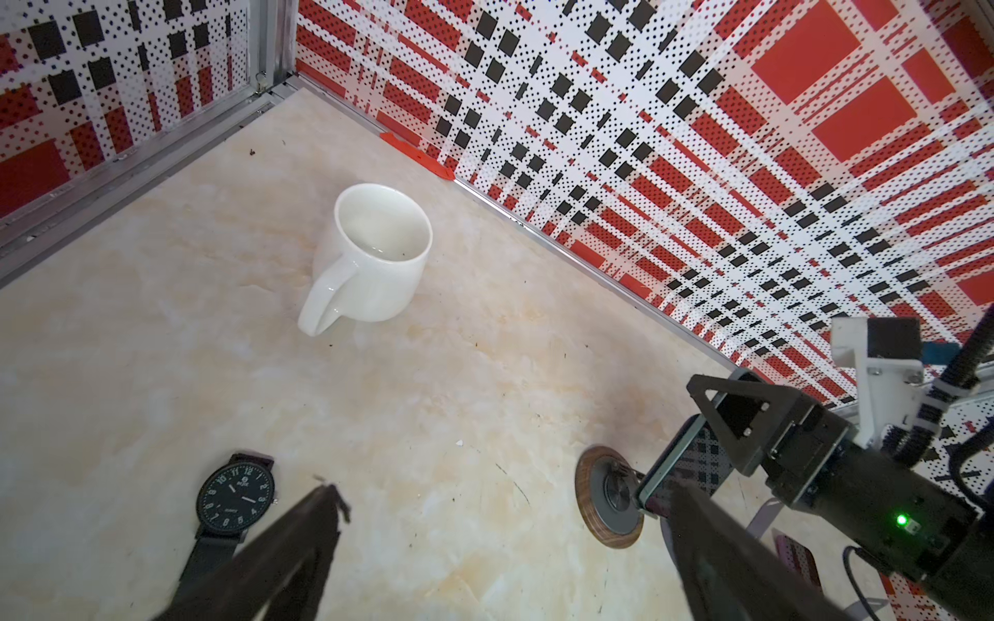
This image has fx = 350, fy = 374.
The white mug at (395, 223) lies to the gripper's left.
The black wristwatch at (236, 497) lies to the gripper's left.
Relative to where the jaws point in the wrist view, the white mug at (395, 223) is 6 millimetres up.
The axial distance from the jaws to the white mug at (395, 223) is 264 millimetres.
